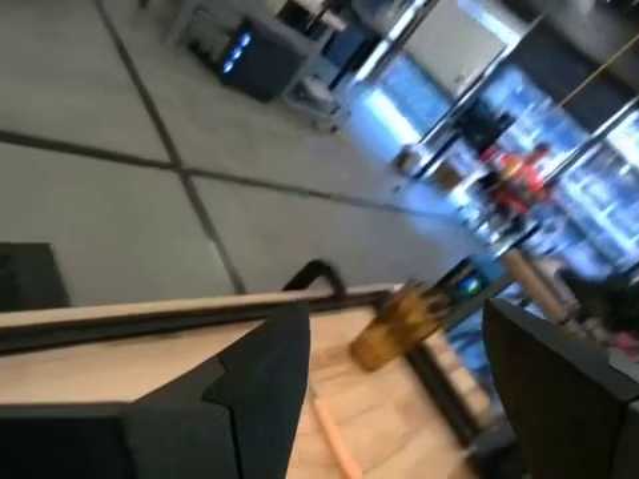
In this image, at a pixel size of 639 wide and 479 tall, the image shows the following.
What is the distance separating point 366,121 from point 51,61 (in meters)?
3.69

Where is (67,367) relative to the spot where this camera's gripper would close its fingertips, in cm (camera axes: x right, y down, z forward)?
(-26.1, 10.4, 32.4)

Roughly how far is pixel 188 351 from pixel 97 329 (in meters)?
0.10

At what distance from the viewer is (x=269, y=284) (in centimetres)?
210.7

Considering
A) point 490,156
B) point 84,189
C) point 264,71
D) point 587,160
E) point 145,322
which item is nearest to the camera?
point 145,322

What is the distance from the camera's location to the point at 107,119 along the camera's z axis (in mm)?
2226

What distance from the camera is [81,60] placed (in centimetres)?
245.8

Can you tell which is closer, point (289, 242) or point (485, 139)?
point (289, 242)

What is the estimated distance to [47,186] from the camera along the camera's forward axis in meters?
1.70

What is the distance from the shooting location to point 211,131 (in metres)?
2.82

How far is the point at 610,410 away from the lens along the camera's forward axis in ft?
0.19

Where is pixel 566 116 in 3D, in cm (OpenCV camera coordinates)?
(245.2, -122.5, 407.8)

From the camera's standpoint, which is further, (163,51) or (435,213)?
(435,213)

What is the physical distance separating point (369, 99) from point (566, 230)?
2.81 metres

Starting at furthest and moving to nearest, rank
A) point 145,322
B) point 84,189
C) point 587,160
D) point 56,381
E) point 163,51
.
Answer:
point 587,160 > point 163,51 > point 84,189 > point 145,322 > point 56,381

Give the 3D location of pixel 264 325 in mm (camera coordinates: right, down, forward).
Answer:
(-11, 18, 90)

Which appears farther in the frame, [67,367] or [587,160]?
[587,160]

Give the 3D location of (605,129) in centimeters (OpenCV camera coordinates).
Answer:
(273.6, -105.5, 389.8)

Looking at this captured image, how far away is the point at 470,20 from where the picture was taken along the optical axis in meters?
4.51

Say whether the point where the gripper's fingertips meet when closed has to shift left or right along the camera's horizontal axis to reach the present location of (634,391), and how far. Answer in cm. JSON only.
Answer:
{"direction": "right", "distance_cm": 2.6}

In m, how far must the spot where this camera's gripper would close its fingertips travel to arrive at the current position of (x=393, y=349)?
0.59

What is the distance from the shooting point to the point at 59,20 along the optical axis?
259.6 cm

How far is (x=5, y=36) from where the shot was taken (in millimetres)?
2183

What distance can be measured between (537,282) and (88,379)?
1880 mm

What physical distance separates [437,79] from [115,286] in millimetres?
4273

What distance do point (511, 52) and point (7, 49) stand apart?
4.23m

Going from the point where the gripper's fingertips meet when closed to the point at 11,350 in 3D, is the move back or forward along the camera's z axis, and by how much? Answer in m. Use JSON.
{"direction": "forward", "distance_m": 0.305}
